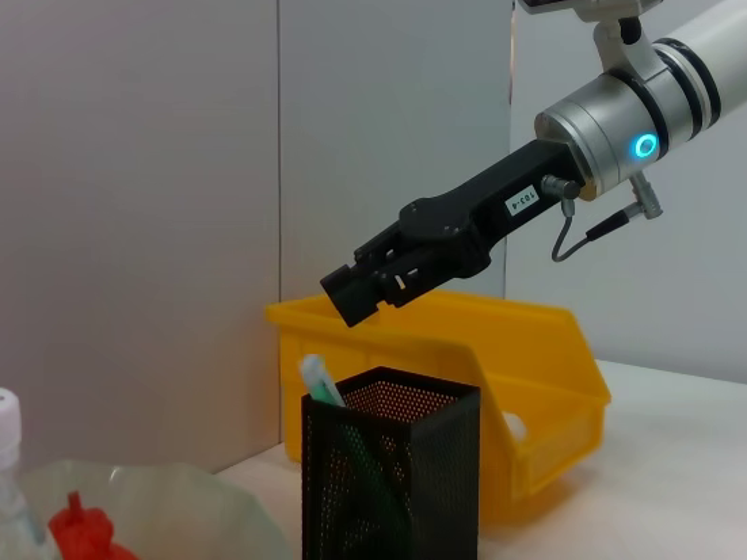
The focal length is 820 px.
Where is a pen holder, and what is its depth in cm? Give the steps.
Pixel: (393, 479)
Edges: (301, 463), (479, 463)
Apparent span = 479 - 301 = 178 px
Actual span ~ 9.7 cm
Depth = focal length * actual span / apparent span = 820 * 9.7 / 178 = 44.7 cm
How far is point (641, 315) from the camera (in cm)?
92.6
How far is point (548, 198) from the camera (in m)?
0.457
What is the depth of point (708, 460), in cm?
65.1
